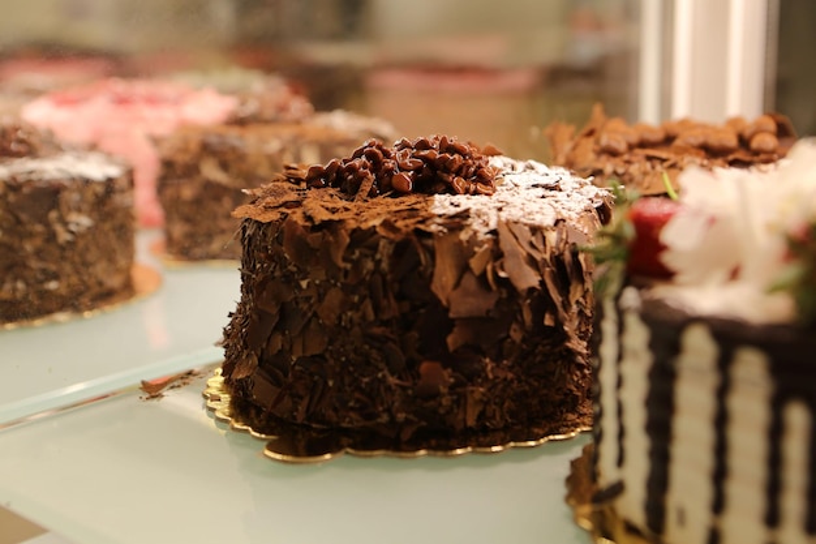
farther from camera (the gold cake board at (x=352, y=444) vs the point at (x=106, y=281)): the point at (x=106, y=281)
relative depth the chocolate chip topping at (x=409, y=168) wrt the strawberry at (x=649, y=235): 6.0 inches
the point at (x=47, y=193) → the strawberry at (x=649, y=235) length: 20.1 inches
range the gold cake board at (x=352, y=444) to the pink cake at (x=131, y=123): 21.4 inches
